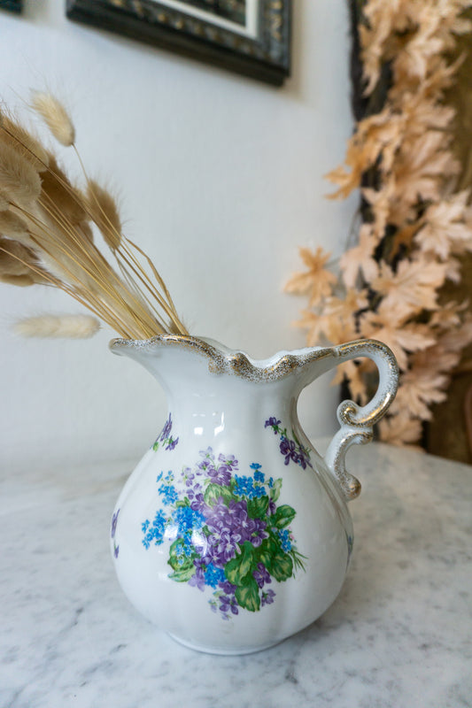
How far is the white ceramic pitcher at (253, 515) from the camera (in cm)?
31.1
